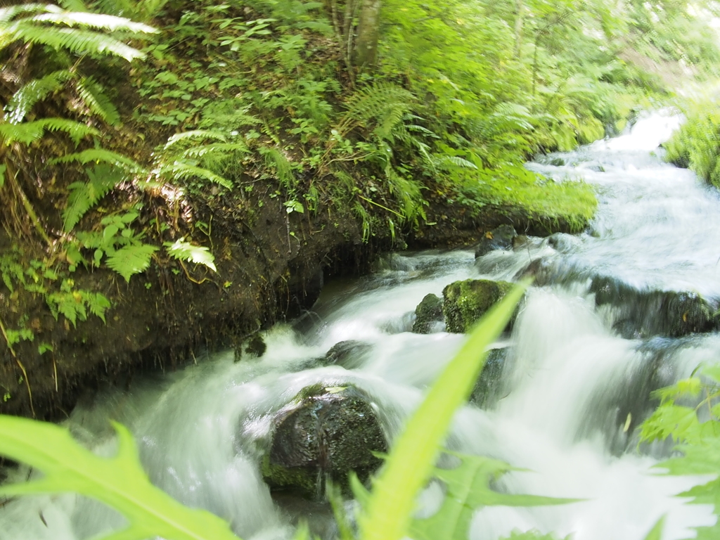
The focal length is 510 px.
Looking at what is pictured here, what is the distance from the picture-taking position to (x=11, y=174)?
3.14 meters

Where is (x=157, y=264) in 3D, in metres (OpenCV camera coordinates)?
(-1.34, -0.03, 3.35)

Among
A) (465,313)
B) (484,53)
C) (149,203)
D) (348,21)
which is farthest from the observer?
(484,53)

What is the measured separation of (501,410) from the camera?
3779 mm

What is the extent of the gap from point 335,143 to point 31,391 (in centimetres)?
296

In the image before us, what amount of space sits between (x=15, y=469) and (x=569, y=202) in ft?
19.5

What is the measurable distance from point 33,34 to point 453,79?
4.00 meters

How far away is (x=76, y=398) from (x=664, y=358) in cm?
408

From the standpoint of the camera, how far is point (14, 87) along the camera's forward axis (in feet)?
11.2

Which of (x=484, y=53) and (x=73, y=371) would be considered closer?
(x=73, y=371)

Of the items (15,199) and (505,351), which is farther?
(505,351)

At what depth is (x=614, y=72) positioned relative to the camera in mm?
11938

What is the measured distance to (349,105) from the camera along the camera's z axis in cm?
468

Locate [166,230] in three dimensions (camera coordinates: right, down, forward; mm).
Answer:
(-1312, -270, 3439)

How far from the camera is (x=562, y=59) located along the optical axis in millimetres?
10539

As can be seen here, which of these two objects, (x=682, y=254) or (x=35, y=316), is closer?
(x=35, y=316)

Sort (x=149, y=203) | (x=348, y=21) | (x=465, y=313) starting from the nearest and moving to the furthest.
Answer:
(x=149, y=203), (x=465, y=313), (x=348, y=21)

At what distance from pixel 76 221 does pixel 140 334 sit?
2.70ft

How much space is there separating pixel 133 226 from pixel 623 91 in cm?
1184

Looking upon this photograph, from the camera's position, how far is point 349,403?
317 cm

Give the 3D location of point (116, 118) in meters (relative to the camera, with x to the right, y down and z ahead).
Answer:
(-1.76, -1.10, 3.66)

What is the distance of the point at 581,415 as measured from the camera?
3.67 m

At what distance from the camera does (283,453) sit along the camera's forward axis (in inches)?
122
